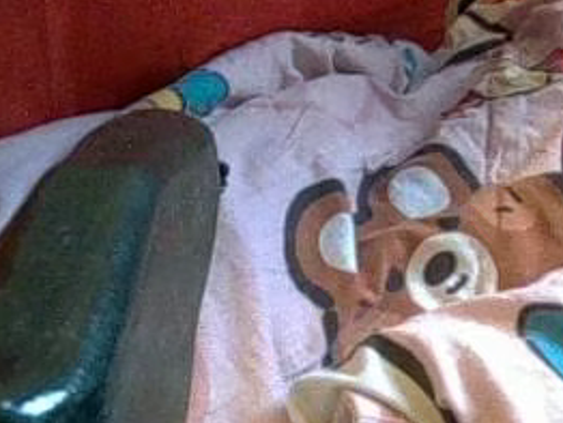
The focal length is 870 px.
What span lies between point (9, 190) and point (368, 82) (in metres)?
0.287

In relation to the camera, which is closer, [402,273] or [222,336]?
[222,336]

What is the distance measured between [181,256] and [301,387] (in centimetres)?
31.4

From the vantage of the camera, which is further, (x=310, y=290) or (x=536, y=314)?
(x=310, y=290)

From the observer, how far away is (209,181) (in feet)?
0.312

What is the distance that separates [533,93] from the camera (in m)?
0.606

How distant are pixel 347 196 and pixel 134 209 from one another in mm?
460

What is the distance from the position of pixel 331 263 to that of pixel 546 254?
0.125 metres

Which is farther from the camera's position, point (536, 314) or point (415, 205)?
point (415, 205)

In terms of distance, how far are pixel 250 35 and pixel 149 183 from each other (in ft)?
1.758

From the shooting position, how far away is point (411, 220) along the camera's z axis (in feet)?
1.720

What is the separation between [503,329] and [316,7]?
321 millimetres

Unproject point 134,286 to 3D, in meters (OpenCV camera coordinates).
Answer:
(-0.011, 0.006, 0.065)

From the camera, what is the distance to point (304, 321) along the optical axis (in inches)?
17.78

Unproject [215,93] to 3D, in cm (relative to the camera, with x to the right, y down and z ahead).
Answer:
(-4.1, -7.5, 56.3)

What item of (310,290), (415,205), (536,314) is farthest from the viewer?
(415,205)

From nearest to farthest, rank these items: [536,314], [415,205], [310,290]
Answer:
1. [536,314]
2. [310,290]
3. [415,205]

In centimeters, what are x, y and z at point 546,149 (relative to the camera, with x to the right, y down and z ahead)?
(17.5, -4.1, 55.9)

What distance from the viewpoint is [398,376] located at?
369 millimetres

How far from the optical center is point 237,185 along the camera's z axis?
49.4cm

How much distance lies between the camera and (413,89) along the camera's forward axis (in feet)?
2.232

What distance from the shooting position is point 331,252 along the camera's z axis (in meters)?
0.491

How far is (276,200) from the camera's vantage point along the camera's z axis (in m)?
0.499
